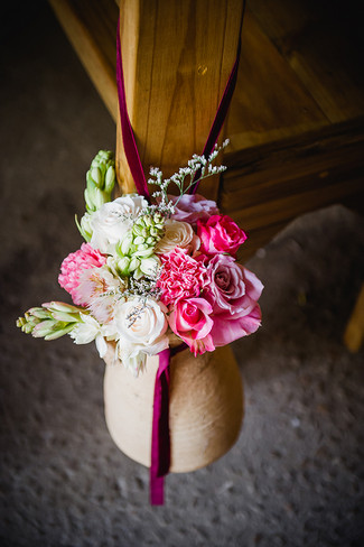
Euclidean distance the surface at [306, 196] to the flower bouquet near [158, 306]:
34.9 centimeters
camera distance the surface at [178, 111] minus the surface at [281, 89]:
-19.4 centimeters
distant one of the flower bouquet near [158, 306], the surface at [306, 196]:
The surface at [306, 196]
